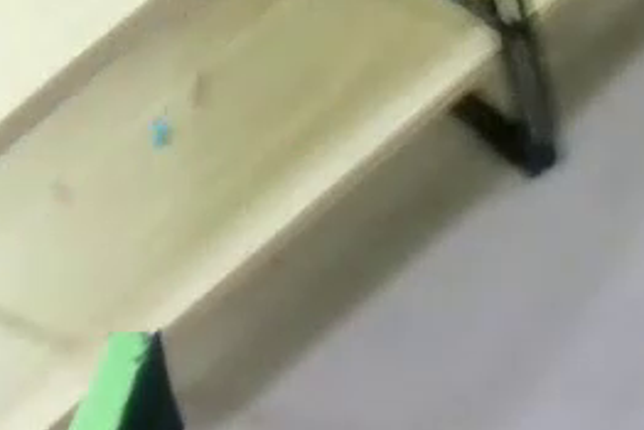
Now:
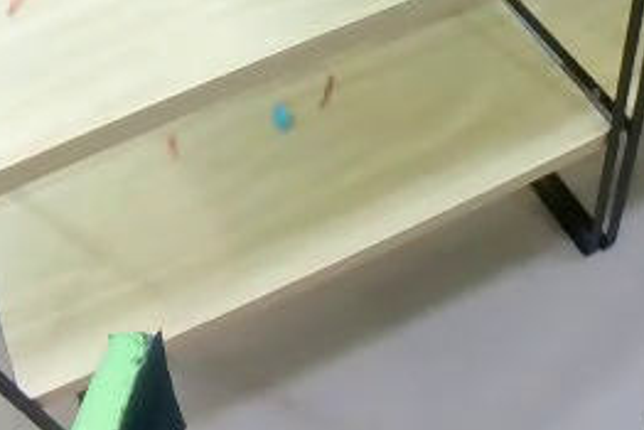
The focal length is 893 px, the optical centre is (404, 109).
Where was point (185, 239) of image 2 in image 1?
[96, 283]
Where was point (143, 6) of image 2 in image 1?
out of view
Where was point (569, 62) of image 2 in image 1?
out of view
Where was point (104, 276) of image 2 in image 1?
[29, 342]
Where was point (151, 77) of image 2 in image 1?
out of view
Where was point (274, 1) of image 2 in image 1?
[48, 23]
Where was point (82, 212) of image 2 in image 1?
out of view
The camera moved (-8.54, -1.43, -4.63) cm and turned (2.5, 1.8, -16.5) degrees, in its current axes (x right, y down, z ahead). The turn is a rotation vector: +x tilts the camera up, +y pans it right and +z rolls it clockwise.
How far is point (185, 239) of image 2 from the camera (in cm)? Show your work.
Match in image 1: (96, 283)
Lens distortion: too large to triangulate
Depth by eye ≈ 52.7 cm
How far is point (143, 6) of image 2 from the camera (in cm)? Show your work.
Match in image 1: out of view, so can't triangulate
Depth by eye ≈ 39.5 cm
